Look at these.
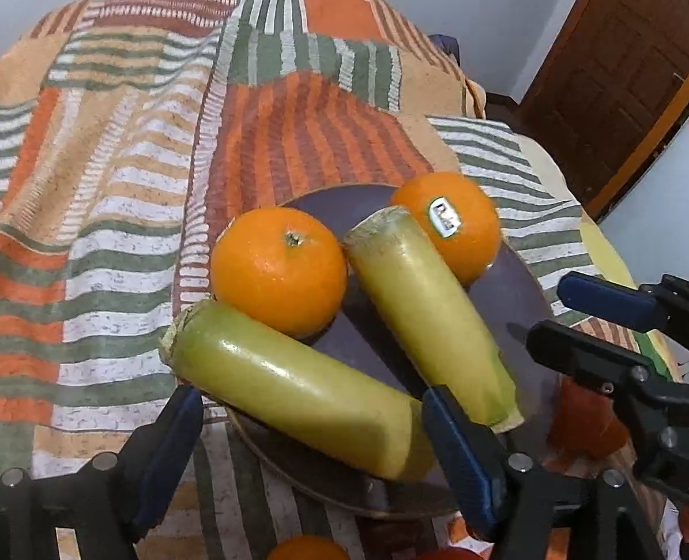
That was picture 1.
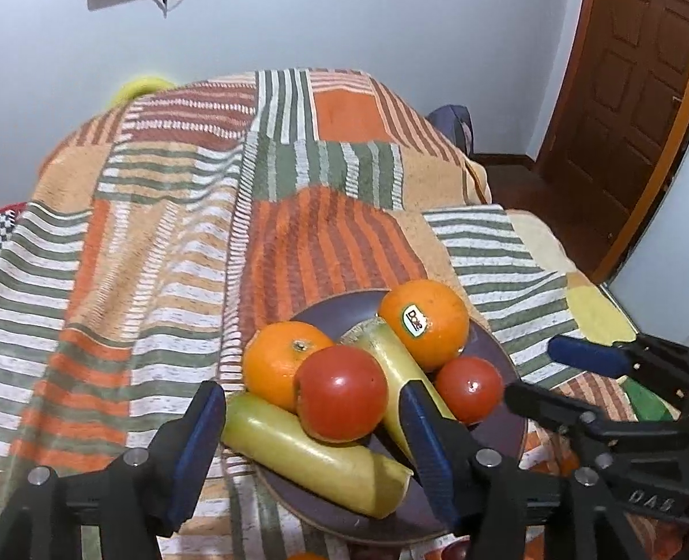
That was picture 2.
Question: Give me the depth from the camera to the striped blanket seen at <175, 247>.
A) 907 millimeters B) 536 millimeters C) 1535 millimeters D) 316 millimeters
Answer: D

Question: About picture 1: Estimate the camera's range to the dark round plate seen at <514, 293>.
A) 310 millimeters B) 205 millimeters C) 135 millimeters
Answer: B

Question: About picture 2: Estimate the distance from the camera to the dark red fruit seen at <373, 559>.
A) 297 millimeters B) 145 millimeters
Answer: B

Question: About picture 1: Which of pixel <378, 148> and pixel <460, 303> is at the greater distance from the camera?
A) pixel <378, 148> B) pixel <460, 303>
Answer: A

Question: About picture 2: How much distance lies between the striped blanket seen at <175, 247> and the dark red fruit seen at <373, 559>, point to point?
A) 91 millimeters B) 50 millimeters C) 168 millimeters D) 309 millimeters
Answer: D

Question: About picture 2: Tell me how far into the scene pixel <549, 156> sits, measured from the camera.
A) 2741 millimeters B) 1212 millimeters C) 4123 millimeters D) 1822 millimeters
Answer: D

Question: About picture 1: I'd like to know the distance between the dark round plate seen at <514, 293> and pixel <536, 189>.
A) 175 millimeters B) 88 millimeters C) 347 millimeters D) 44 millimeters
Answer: A

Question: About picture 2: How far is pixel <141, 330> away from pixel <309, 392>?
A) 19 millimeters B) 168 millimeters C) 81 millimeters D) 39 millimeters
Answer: B

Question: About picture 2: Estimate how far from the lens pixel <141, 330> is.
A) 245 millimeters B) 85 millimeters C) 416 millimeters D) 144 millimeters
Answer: A

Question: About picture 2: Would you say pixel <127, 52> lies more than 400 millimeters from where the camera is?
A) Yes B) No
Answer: A

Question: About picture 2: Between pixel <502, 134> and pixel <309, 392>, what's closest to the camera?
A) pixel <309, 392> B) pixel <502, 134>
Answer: A

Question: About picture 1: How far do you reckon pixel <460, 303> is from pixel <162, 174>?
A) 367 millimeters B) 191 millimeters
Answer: B

